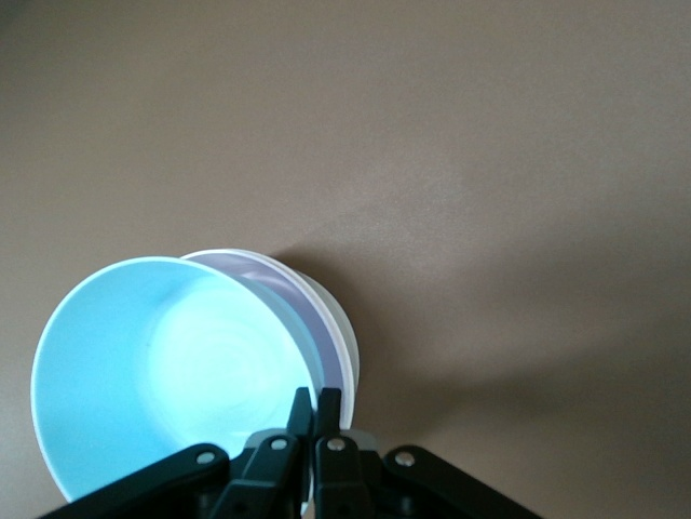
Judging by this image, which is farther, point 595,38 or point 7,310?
point 7,310

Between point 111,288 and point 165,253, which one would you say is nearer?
point 111,288

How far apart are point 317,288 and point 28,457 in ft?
0.89

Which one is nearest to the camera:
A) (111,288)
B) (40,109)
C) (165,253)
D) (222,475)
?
(222,475)

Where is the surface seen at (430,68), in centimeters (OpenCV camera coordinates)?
(4.1, -9.6, 20.8)

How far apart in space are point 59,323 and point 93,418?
4.5 cm

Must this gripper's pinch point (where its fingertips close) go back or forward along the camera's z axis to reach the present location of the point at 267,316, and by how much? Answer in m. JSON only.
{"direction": "forward", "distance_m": 0.025}

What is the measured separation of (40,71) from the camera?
295 millimetres

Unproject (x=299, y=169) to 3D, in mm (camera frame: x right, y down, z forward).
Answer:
(-27, -51, 232)

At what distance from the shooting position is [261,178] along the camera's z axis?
0.24 m

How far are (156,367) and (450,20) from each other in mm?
221

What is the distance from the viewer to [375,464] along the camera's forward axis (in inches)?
4.54

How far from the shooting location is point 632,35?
0.590 feet

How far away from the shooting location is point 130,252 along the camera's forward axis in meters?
0.27

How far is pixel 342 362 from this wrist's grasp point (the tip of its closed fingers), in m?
0.02

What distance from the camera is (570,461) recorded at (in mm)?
189

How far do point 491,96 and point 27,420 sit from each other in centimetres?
37.8

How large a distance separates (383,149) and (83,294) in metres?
0.15

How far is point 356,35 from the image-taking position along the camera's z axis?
22.0 centimetres

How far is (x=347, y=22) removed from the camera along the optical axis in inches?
8.72

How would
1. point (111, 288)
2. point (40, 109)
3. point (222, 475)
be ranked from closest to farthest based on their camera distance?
1. point (222, 475)
2. point (111, 288)
3. point (40, 109)

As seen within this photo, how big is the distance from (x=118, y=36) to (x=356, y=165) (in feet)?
0.62

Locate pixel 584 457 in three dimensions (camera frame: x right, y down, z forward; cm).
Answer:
(10.7, 8.9, 18.7)

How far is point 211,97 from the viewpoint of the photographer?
0.25 meters

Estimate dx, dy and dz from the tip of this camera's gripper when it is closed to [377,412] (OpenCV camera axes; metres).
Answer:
(0.026, 0.019, 0.055)

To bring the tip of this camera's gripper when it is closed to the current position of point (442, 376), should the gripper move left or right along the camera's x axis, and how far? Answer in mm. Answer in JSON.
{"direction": "right", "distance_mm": 58}

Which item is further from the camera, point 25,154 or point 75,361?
point 25,154
